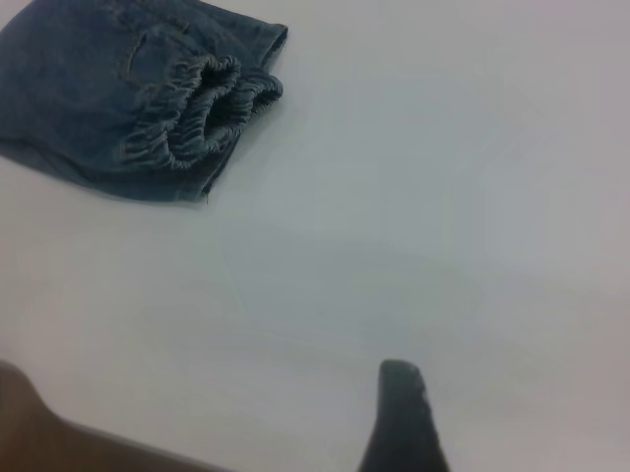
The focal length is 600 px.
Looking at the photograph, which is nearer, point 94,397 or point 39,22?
point 94,397

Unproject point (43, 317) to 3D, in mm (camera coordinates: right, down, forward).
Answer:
(-195, 56, 444)

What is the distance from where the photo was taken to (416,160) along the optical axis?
1.718 ft

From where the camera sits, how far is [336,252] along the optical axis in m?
0.473

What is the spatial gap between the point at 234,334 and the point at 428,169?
0.220m

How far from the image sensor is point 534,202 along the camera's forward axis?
0.501 metres

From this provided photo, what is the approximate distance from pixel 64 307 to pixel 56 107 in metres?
0.186

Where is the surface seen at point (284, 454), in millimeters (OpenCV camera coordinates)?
(-16, 139, 392)

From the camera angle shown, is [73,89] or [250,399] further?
[73,89]

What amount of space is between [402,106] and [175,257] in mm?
252

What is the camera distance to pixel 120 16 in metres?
0.596

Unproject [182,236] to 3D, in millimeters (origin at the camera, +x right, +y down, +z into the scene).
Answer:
(-102, -4, 481)

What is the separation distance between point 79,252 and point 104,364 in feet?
0.326

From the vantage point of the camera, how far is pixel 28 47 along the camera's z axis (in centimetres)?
57.1

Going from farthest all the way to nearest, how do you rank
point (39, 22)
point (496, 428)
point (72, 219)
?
point (39, 22)
point (72, 219)
point (496, 428)

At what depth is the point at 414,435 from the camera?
95mm

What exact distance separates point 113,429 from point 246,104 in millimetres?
272

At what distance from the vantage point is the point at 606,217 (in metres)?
0.493

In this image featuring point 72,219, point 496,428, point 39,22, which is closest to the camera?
point 496,428

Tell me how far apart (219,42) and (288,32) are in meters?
0.083

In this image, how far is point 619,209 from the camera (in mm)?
497

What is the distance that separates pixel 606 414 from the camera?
0.407m
